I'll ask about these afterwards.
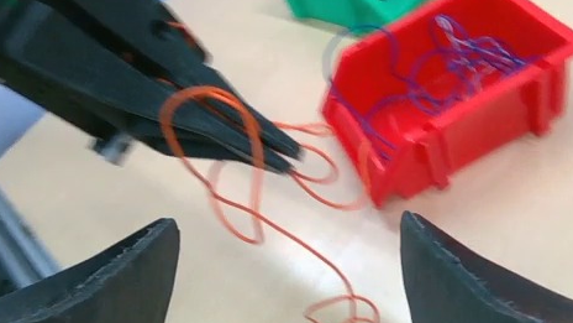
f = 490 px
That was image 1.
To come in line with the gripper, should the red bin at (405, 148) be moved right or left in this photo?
left
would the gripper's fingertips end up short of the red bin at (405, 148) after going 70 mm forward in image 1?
yes
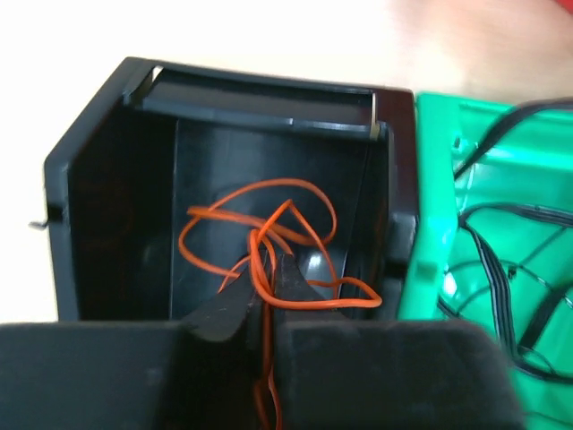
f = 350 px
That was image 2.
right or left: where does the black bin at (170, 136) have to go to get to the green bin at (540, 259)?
right
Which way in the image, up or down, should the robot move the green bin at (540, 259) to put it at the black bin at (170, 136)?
up
